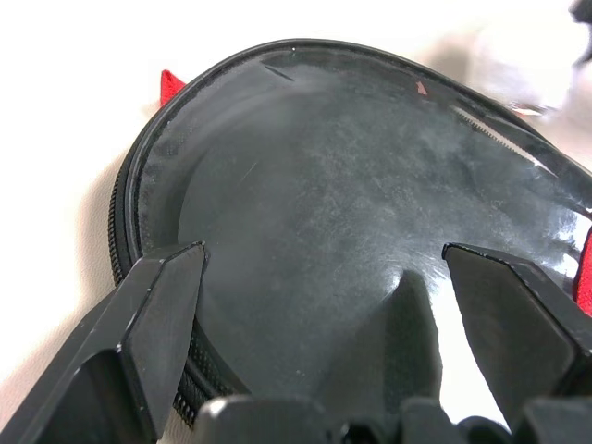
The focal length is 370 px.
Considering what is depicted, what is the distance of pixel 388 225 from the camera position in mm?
132

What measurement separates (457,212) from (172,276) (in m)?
0.12

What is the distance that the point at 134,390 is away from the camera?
6.0 cm

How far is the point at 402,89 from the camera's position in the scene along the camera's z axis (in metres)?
0.18

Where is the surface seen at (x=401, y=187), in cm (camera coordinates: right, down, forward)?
(4.3, -1.5, 14.6)

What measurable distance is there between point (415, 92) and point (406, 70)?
0.46 inches

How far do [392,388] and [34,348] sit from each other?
0.312ft

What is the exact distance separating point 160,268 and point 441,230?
10.3 cm

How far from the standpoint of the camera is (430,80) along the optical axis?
7.14 inches

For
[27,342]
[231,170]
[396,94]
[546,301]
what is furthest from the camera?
[396,94]

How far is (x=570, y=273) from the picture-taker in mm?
136

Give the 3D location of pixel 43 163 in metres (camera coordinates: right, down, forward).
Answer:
(-0.086, -0.021, 0.122)

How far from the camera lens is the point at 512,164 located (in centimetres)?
16.6

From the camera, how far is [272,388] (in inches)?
3.52

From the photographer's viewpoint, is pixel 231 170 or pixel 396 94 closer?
pixel 231 170

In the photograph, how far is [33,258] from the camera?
104 mm

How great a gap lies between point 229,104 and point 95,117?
2.05 inches

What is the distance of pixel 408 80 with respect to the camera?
0.592 feet

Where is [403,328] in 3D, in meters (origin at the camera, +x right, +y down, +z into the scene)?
(0.032, 0.032, 0.109)

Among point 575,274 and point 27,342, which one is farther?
point 575,274

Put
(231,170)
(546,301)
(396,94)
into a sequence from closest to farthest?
(546,301) < (231,170) < (396,94)

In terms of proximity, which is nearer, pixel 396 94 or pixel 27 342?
pixel 27 342

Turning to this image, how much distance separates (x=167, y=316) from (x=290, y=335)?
3.9 centimetres
